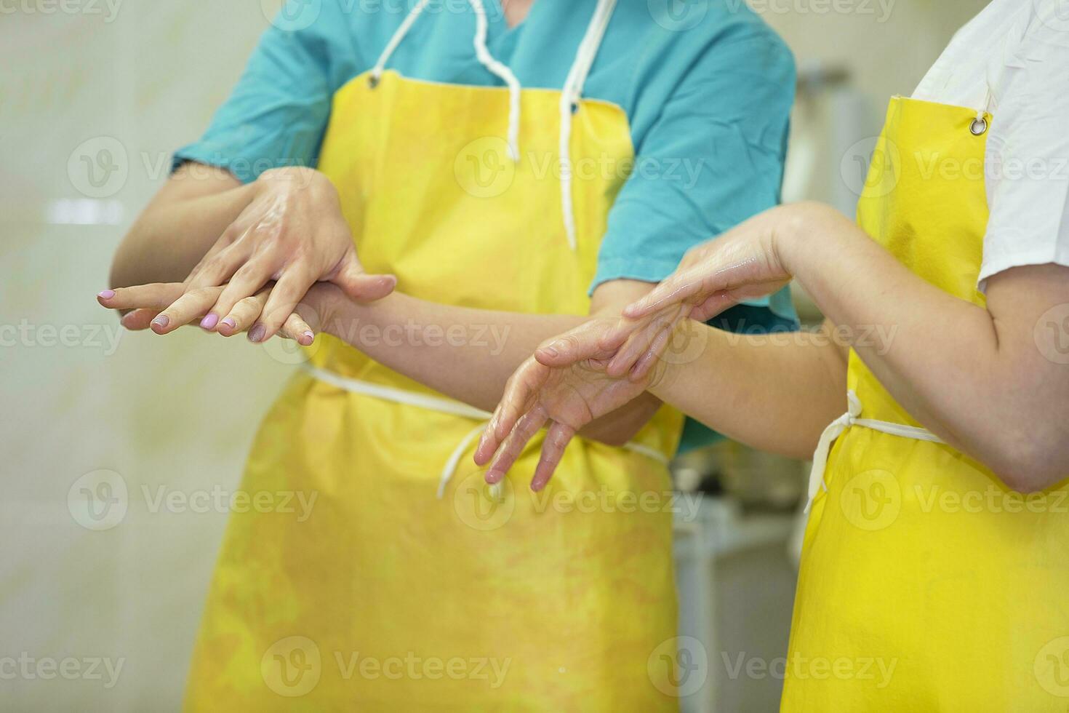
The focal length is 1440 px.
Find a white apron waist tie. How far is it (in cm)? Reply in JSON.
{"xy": [443, 407], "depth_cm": 113.6}
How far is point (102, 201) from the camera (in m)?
1.513
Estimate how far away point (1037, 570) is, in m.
0.882
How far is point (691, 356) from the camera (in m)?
1.041
